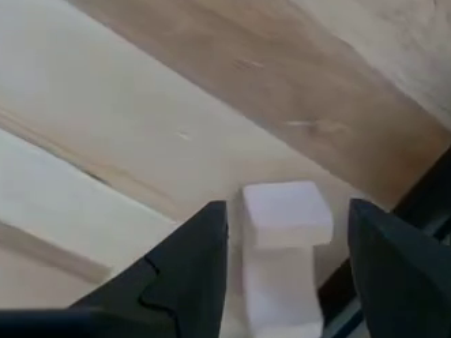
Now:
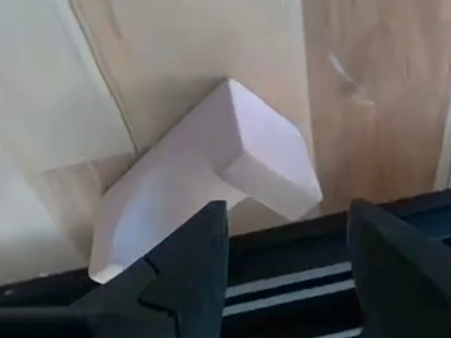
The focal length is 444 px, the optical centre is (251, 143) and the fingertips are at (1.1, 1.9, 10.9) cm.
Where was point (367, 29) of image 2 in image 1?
[289, 94]
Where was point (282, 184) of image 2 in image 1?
[292, 231]
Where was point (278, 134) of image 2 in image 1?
[286, 198]
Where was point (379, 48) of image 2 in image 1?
[309, 96]
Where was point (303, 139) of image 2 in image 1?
[314, 184]
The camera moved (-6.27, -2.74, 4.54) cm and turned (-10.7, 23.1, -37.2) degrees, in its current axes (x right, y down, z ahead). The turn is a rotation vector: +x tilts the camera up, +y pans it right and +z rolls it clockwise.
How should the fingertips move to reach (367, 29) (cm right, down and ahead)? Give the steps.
Same point in image 1: (289, 94)
Lens distortion: small
Corrected for the turn = (289, 94) rotated by (10.7, -23.1, 37.2) degrees = (168, -14)
Shift in x = 168 - 367 = -199 px
Pixels from centre = 168 - 251 = -83 px
Depth = (focal length × move right - pixels from centre × move ahead) / shift = (444 × (-6.27) - (-83) × 4.54) / (-199) = (-2783.88 - (-376.82)) / (-199) = -2407.06 / (-199) = 12.1 cm
Right of the camera = (x - centre x) × depth / focal length = (367 - 251) × 12.1 / 444 = 3.2 cm
Down from the camera = (y - centre y) × depth / focal length = (29 - 143) × 12.1 / 444 = -3.1 cm
From the fingertips = (right, down, depth) - fingertips = (3.2, -3.1, 12.1) - (1.1, 1.9, 10.9) = (2.1, -5.0, 1.2) cm
Would closing now pinch that exact spot? no
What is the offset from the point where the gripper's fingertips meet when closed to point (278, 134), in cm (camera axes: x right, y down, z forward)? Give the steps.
Same point in image 1: (286, 198)
Lens distortion: small
Corrected for the turn = (286, 198) rotated by (10.7, -23.1, 37.2) degrees = (98, 72)
Shift in x = 98 - 278 = -180 px
Pixels from centre = 98 - 251 = -153 px
Depth = (focal length × move right - pixels from centre × move ahead) / shift = (444 × (-6.27) - (-153) × 4.54) / (-180) = (-2783.88 - (-694.62)) / (-180) = -2089.26 / (-180) = 11.6 cm
Right of the camera = (x - centre x) × depth / focal length = (278 - 251) × 11.6 / 444 = 0.7 cm
Down from the camera = (y - centre y) × depth / focal length = (134 - 143) × 11.6 / 444 = -0.2 cm
From the fingertips = (right, down, depth) - fingertips = (0.7, -0.2, 11.6) - (1.1, 1.9, 10.9) = (-0.4, -2.1, 0.7) cm
Would closing now pinch that exact spot? maybe
